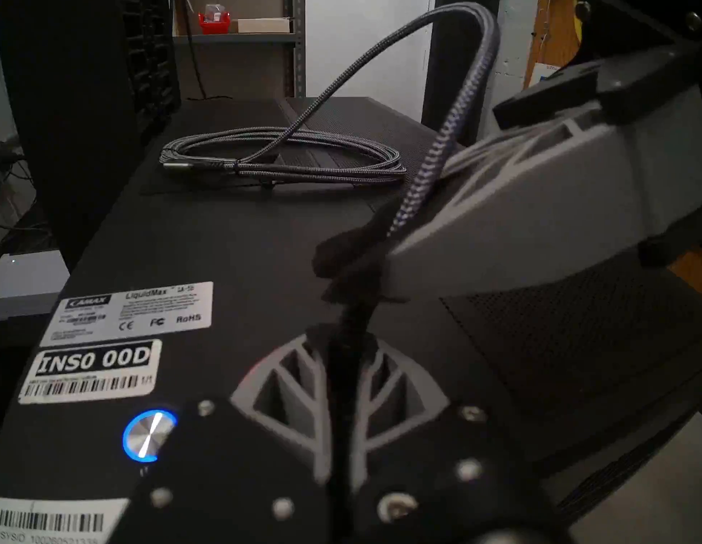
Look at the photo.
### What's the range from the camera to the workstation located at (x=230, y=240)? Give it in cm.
19.1

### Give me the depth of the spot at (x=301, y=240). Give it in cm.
19.6

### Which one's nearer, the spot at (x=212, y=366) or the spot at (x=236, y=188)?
spot at (x=212, y=366)

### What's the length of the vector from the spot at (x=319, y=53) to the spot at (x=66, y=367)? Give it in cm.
166.6

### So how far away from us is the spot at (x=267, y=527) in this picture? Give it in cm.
5.4

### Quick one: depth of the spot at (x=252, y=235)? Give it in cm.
19.7

